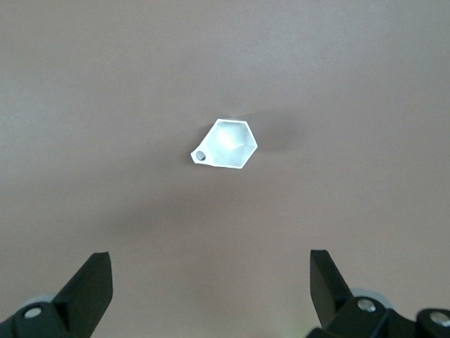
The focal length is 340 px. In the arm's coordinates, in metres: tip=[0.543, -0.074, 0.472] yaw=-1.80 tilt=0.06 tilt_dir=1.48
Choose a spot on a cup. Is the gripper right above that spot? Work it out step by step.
Cup: at (229, 145)
Going straight down, the gripper lands at: (239, 136)
Gap right in the picture: about -0.017 m
Gap up in the picture: about -0.016 m
Picture right, in the arm's axes = (cos(yaw), sin(yaw)) = (cos(-1.80), sin(-1.80)) = (-0.227, -0.974)
Picture up, in the arm's axes = (-sin(yaw), cos(yaw)) = (0.974, -0.227)
Move = gap right * picture right + gap up * picture up = -0.017 * (-0.227, -0.974) + (-0.016) * (0.974, -0.227) = (-0.012, 0.020) m
Goal = tip + move = (0.543, -0.074) + (-0.012, 0.020) = (0.531, -0.054) m
Length of the move = sqrt((-0.012)^2 + 0.020^2) = 0.023 m
Lined up (within 0.02 m)? 0.023 >= 0.02, so no
